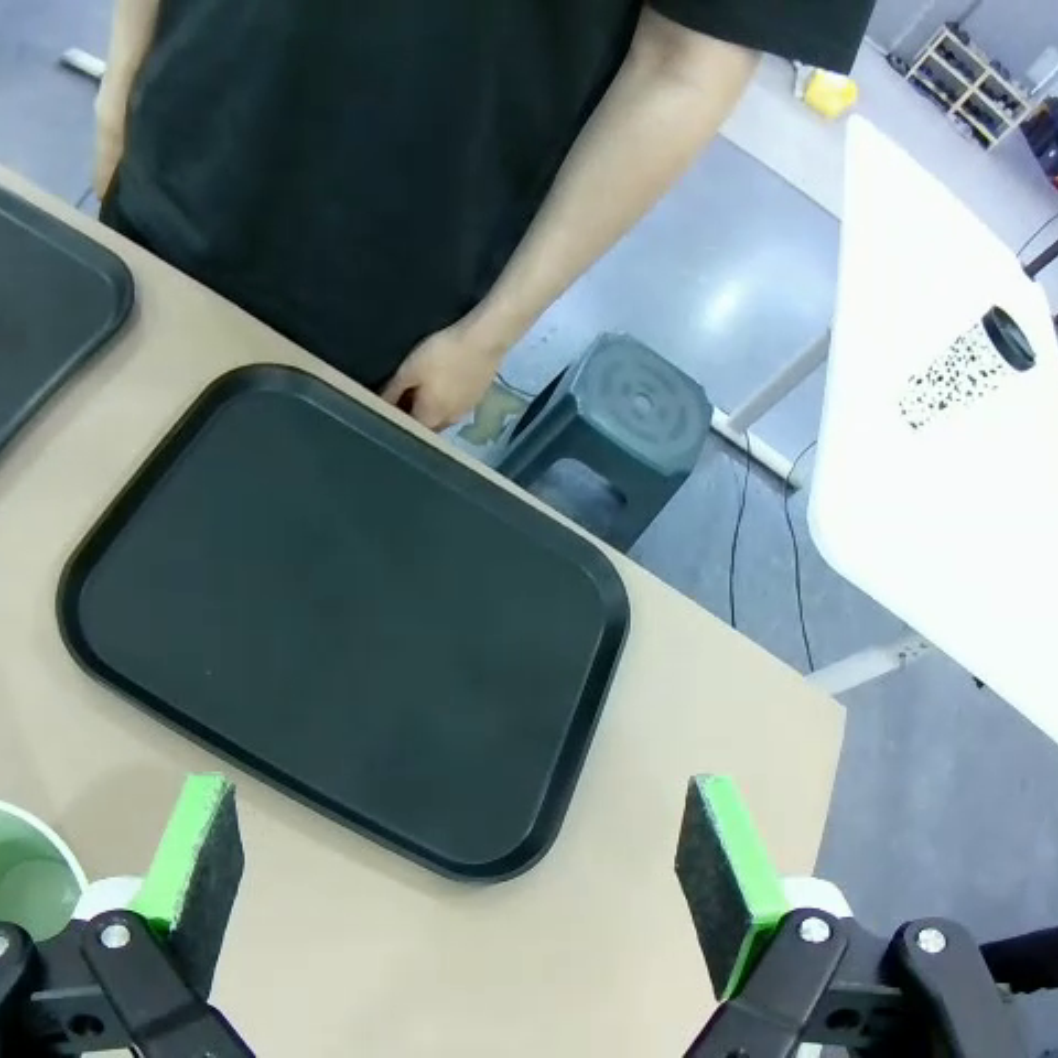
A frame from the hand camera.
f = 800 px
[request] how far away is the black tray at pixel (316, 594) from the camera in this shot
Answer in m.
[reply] Somewhere near 0.50 m.
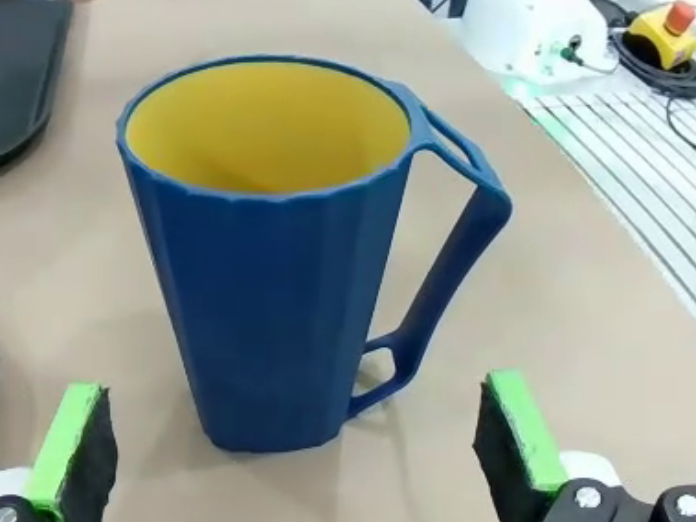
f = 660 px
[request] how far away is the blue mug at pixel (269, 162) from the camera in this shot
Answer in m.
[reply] Somewhere near 0.22 m.
